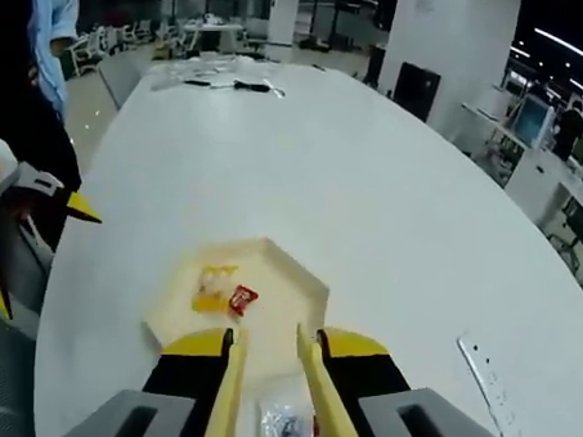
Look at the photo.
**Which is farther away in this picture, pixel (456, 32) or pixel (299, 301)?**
pixel (456, 32)

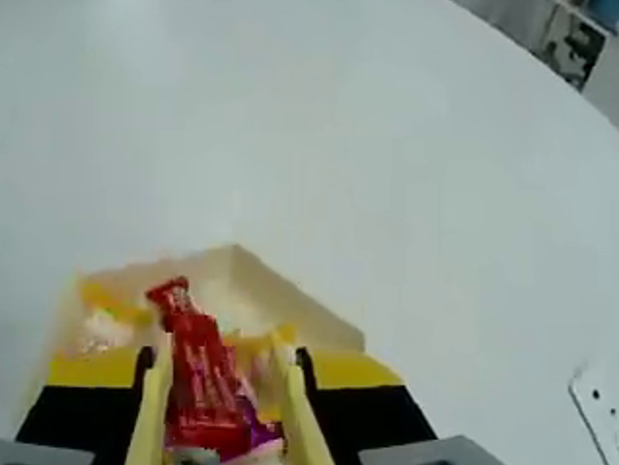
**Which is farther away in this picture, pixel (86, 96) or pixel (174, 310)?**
pixel (86, 96)

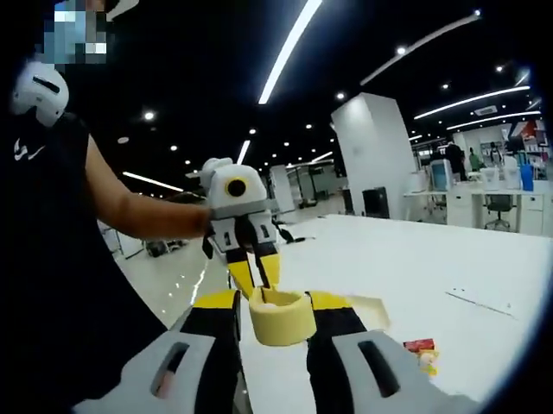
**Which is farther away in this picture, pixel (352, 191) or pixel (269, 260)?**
pixel (352, 191)

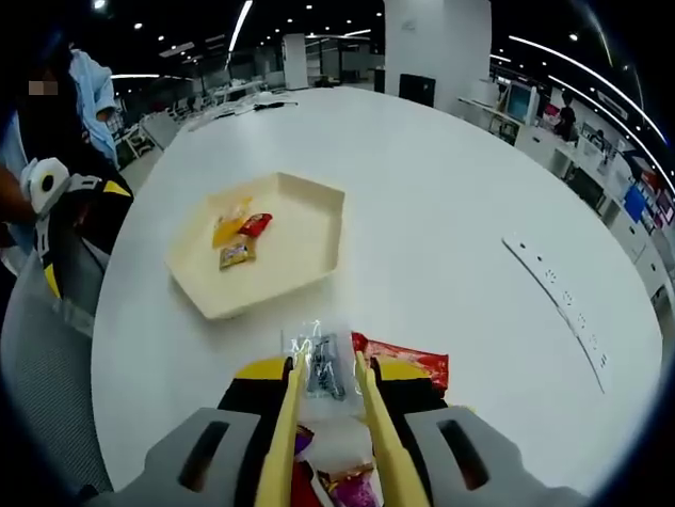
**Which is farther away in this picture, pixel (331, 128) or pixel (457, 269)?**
pixel (331, 128)

